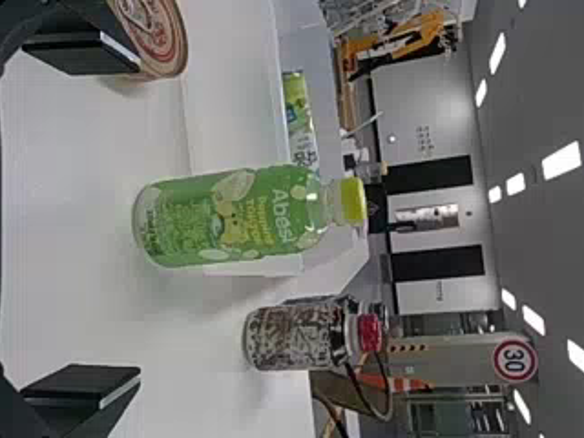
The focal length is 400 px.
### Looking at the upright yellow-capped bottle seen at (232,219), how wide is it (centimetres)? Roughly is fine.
6cm

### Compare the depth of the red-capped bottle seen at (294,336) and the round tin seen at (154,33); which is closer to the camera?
the round tin

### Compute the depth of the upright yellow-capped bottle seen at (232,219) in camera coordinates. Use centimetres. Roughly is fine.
26cm

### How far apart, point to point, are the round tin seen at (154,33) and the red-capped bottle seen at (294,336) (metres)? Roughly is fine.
0.28m

